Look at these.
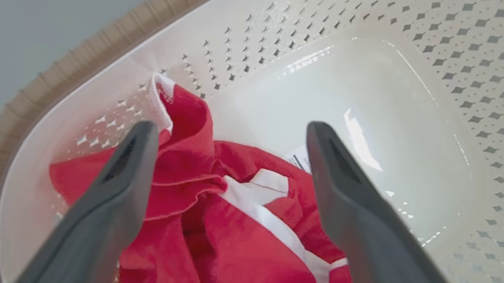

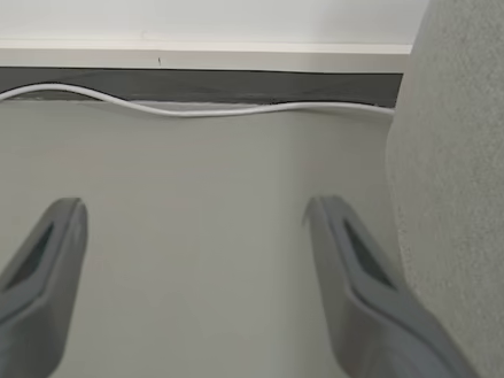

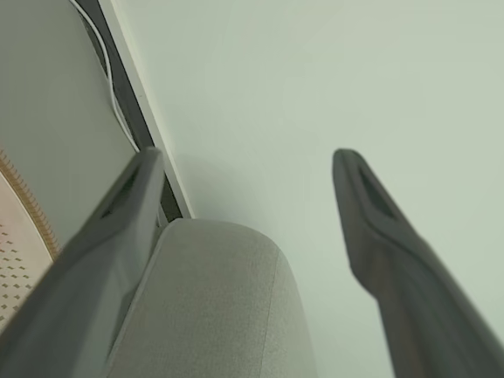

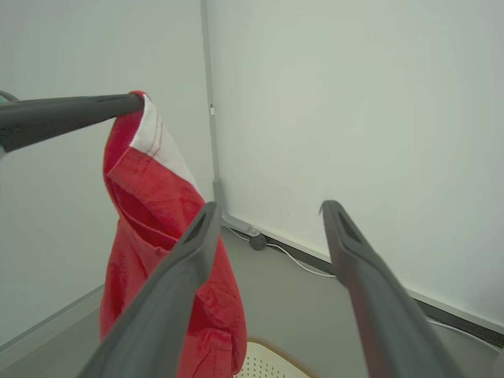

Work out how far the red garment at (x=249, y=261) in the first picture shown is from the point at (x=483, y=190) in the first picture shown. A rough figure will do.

17 cm

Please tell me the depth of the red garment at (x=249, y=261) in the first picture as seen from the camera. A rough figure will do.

18 cm

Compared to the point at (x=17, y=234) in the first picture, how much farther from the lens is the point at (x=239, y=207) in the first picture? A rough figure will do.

6 cm

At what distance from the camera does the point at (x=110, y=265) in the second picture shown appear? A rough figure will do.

41 cm

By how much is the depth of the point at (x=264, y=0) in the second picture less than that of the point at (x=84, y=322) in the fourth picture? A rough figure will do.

15 cm

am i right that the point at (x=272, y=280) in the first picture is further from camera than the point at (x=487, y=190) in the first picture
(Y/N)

N

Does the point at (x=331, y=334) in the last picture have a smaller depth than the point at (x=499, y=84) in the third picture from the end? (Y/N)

N

